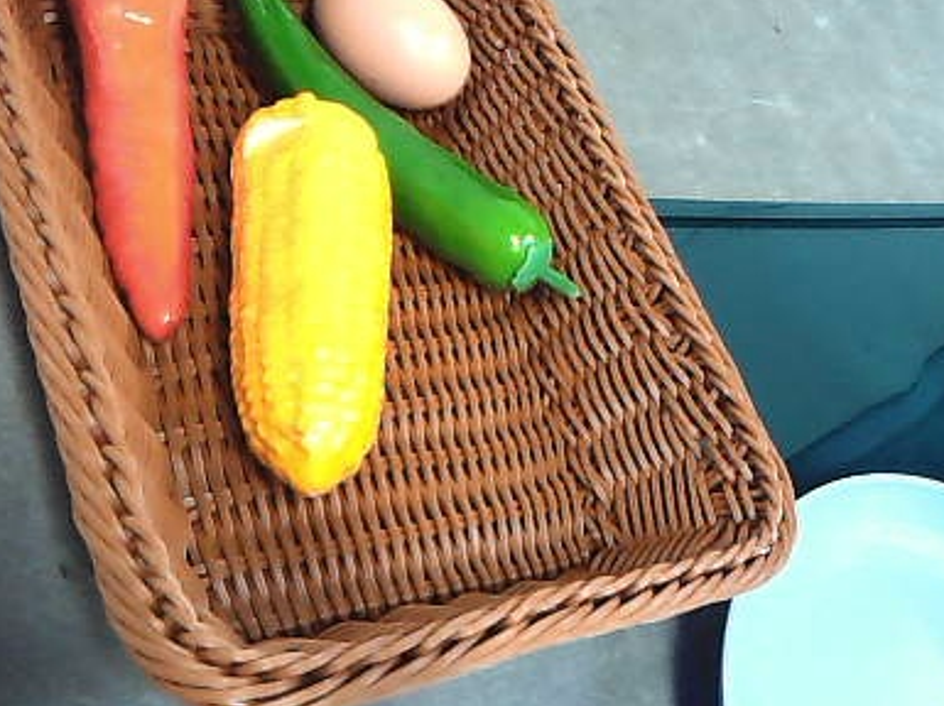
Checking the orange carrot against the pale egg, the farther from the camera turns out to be the pale egg.
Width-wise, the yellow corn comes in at 4.3 centimetres.
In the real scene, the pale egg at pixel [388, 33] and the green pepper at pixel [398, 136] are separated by 4.2 centimetres, point to point.
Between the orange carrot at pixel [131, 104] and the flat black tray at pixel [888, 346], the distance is 32.3 centimetres.
